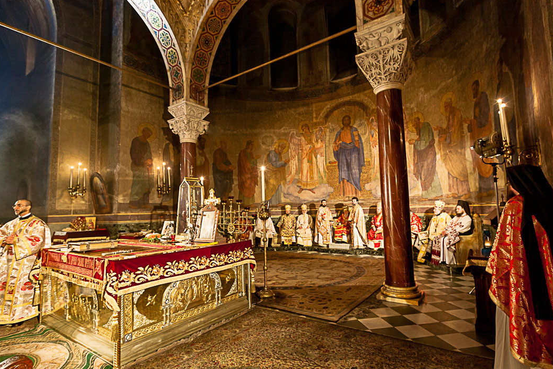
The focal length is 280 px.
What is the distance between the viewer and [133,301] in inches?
119

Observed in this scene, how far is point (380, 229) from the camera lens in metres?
9.67

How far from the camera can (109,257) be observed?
3074 mm

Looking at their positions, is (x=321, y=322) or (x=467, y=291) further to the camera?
(x=467, y=291)

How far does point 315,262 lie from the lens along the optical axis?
858 cm

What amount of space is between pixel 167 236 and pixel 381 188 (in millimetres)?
3757

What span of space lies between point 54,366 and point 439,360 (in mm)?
3875

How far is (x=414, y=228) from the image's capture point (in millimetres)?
8684

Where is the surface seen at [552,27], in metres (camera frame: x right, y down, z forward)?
(3.49, -1.99, 3.46)

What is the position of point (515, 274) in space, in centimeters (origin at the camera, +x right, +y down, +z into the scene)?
(180, 68, 205)

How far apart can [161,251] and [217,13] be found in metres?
7.45

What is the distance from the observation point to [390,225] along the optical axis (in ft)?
15.4

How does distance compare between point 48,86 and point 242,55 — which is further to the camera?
point 242,55

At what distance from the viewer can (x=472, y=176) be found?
718 cm

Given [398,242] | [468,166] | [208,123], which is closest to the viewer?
[398,242]

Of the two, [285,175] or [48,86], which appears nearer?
[48,86]

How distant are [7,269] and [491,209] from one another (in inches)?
363

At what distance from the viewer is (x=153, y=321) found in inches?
128

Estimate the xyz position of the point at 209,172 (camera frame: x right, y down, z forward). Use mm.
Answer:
(-2833, -491, 12099)

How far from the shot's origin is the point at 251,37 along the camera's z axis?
45.5 ft

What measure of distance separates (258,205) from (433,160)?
7.17 meters

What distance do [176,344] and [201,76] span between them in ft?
25.5

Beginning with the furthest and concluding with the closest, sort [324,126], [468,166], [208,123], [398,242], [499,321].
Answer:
[324,126] > [208,123] > [468,166] > [398,242] > [499,321]
